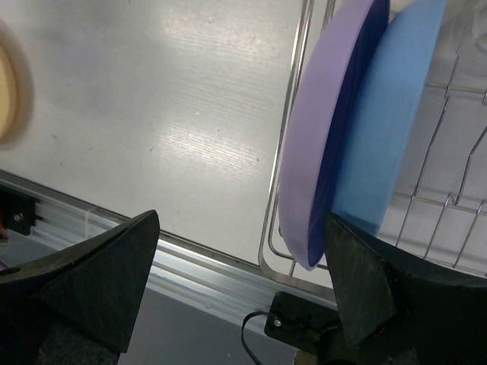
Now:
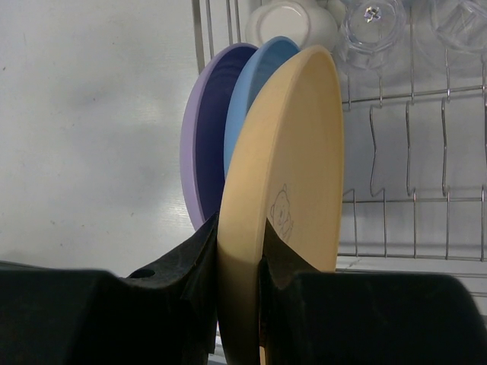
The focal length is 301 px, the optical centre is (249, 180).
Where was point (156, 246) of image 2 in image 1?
[172, 191]
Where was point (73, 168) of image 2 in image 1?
[89, 80]
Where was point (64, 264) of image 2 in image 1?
[61, 185]
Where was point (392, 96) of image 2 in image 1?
out of view
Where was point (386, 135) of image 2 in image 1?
[472, 135]
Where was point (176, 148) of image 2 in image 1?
[221, 88]
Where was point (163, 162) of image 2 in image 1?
[201, 100]
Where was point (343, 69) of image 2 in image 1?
[451, 45]
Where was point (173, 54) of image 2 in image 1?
out of view
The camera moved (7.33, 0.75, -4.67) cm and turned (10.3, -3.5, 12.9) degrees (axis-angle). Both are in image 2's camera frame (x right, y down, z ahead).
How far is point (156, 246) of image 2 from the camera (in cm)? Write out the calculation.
Match in image 1: (172, 191)
Lens distortion: small
Without the rotation = (172, 191) rotated by (-10.3, 3.5, -12.9) degrees = (200, 260)
Shift in x = 200 - 156 = 44 px
Pixels from centre = 200 - 249 = -49 px
Depth = (focal length · move right - pixels from centre · move ahead) / shift = (301 · 7.33 - (-49) · (-4.67)) / 44 = (2206.33 - 228.83) / 44 = 1977.5 / 44 = 44.9 cm
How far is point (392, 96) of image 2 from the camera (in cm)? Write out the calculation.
Match in image 1: out of view, so can't triangulate
Depth by eye ≈ 32.2 cm
